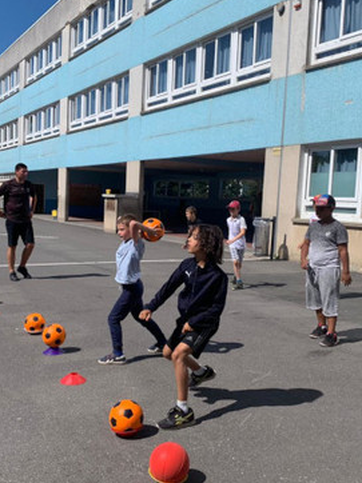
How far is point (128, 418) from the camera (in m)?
3.76
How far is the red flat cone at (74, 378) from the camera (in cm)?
487.1
